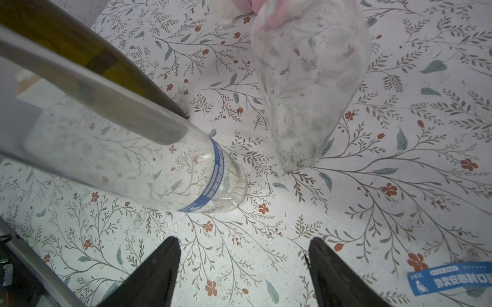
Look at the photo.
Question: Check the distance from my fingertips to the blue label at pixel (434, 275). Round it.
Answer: 10 inches.

